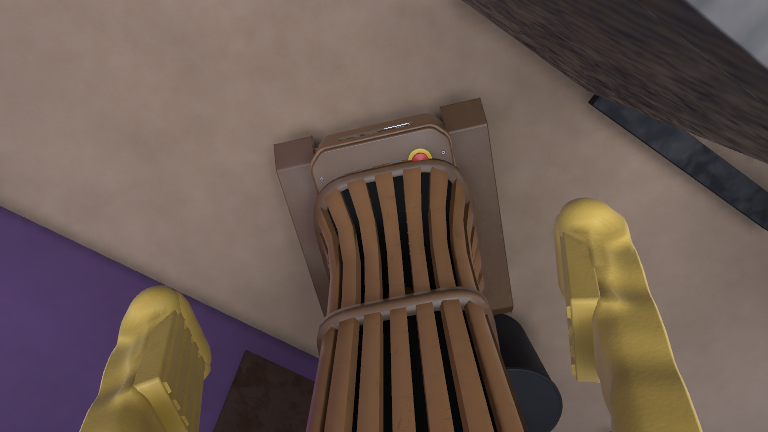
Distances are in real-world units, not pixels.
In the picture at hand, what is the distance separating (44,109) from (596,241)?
131.4cm

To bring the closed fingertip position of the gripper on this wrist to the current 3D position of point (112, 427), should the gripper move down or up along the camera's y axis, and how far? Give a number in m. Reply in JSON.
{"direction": "down", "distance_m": 0.021}

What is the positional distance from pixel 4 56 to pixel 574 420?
71.38 inches

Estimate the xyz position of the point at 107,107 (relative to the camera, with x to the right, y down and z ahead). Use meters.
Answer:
(-0.639, -0.251, 1.091)

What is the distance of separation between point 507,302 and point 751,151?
2.181 feet

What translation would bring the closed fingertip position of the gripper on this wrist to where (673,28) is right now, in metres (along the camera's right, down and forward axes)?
(0.220, -0.160, 0.219)

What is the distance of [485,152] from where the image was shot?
3.305 feet

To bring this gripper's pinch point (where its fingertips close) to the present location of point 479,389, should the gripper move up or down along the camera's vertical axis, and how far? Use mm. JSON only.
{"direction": "down", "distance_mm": 165}

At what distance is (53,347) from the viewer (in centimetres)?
96.5

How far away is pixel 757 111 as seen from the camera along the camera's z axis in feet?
1.347

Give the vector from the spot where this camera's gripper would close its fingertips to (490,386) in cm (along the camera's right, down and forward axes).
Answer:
(11.9, 16.6, 37.9)

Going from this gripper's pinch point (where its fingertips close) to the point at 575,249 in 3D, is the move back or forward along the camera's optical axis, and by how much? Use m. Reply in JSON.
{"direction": "back", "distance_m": 0.027}

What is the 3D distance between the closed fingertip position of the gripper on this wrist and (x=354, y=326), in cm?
53.7

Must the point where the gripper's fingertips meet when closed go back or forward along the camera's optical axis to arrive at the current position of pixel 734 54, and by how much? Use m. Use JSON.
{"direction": "forward", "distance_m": 0.190}

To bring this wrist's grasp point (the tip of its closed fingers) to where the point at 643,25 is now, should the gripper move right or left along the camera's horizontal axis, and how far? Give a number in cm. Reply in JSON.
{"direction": "right", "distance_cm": 21.8}

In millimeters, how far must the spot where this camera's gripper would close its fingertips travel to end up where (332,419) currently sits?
427

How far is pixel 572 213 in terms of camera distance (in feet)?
0.377

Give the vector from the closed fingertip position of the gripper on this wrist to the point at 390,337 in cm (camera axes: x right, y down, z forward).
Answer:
(1.2, 14.7, 51.1)

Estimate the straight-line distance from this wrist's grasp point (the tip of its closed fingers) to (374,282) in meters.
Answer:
0.611

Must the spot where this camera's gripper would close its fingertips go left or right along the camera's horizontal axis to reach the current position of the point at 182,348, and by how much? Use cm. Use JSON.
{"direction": "left", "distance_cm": 4.8}
